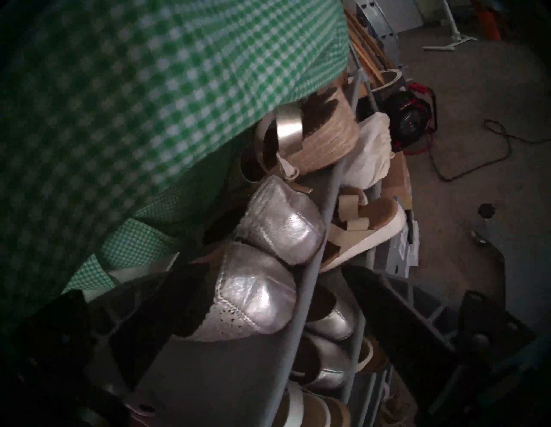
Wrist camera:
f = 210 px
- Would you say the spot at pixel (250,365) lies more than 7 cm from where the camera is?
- Yes.
